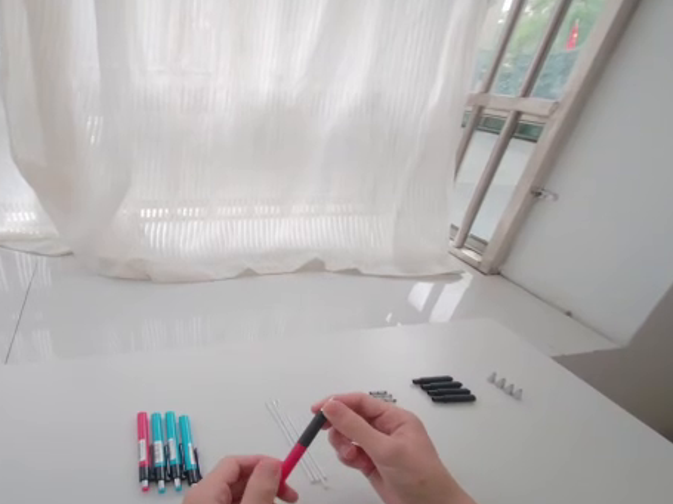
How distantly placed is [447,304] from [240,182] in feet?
2.086

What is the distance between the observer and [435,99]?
3.319 ft

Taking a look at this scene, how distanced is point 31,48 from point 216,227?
0.534m

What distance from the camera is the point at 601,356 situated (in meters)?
0.858

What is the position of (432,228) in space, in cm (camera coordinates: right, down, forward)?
(19.9, -7.1, 107.6)

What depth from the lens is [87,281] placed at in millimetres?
1051

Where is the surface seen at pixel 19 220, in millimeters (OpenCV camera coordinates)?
(-686, -90, 881)

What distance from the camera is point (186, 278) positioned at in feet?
2.768

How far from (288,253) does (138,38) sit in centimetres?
60.5

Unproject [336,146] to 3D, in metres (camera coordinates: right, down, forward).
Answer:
(-0.004, -0.298, 0.983)

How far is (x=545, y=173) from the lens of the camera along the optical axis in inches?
35.96

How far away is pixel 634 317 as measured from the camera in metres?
0.844

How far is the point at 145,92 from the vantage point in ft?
2.587

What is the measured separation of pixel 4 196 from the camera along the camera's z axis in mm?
838

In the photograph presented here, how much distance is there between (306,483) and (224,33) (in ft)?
2.889

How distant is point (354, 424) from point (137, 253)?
1.971 feet

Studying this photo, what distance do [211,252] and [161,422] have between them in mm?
525

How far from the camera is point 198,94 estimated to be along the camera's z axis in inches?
32.38
